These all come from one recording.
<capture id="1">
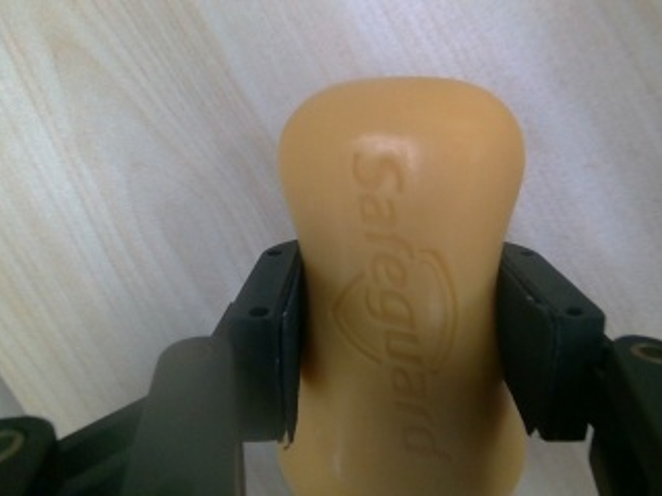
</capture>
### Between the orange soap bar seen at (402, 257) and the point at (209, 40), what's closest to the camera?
orange soap bar seen at (402, 257)

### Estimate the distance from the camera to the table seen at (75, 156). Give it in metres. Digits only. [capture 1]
0.126

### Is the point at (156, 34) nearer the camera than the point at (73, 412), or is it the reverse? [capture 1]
point at (156, 34)

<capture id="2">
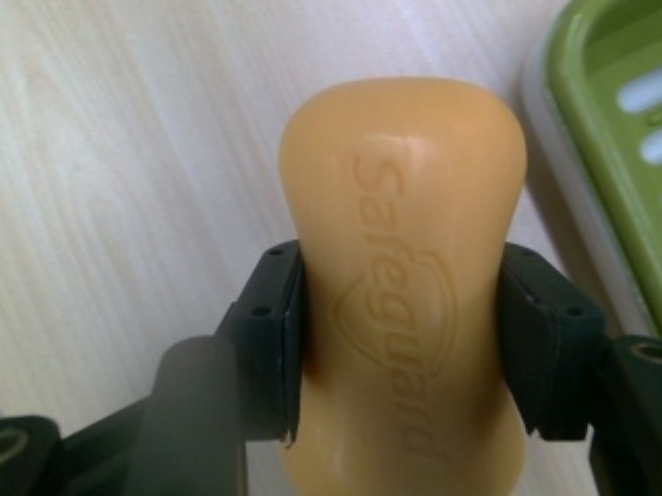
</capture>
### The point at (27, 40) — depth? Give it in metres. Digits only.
0.168

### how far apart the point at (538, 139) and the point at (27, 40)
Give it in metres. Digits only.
0.184

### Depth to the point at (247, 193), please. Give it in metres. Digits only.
0.161

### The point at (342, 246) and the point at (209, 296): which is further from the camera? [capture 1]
point at (209, 296)

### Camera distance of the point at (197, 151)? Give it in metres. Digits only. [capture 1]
0.121

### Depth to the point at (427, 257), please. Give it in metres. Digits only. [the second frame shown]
0.068

